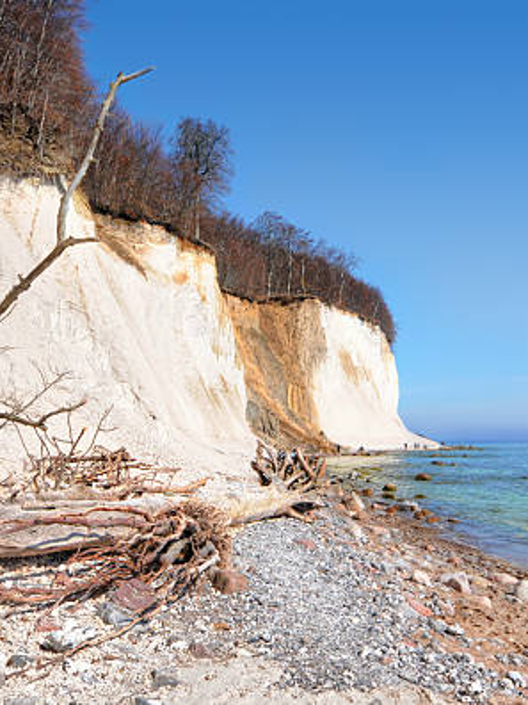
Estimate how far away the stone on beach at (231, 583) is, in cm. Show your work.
Edge pixels: (211, 581), (248, 581)
True size ≈ 33.1 cm
Size in pixels = 248 − 211 = 37 px
Focal length ≈ 560 px
Depth = focal length × true size ÷ size in pixels = 560 × 33.1 ÷ 37 = 501.0 cm
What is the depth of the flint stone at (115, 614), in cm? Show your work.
Edge pixels: (97, 607), (131, 621)
True size ≈ 27.0 cm
Size in pixels = √((131 − 97)² + (621 − 607)²) = 37 px
Depth = focal length × true size ÷ size in pixels = 560 × 27.0 ÷ 37 = 408.6 cm
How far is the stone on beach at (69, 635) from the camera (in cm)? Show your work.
Edge pixels: (47, 651), (93, 624)
True size ≈ 34.5 cm
Size in pixels = √((93 − 47)² + (651 − 624)²) = 53 px
Depth = focal length × true size ÷ size in pixels = 560 × 34.5 ÷ 53 = 364.5 cm
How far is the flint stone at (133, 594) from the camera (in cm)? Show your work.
Edge pixels: (109, 596), (156, 596)
True size ≈ 37.3 cm
Size in pixels = 156 − 109 = 47 px
Depth = focal length × true size ÷ size in pixels = 560 × 37.3 ÷ 47 = 444.4 cm
